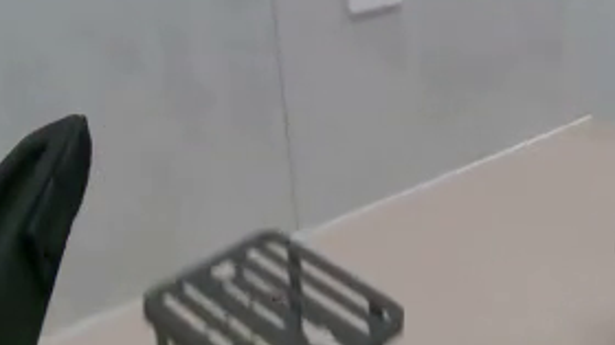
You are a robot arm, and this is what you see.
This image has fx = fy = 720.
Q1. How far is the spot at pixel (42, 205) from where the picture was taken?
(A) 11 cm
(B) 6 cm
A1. (A) 11 cm

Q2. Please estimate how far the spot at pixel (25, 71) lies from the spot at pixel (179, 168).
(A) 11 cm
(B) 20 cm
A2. (B) 20 cm

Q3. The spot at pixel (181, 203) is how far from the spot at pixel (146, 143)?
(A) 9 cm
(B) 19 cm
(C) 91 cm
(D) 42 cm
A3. (A) 9 cm

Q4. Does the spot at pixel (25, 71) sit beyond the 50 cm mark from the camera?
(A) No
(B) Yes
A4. (B) Yes

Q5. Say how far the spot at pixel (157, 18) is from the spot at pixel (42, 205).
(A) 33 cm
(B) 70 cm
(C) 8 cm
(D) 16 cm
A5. (B) 70 cm

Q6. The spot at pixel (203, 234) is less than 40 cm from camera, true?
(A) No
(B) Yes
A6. (A) No

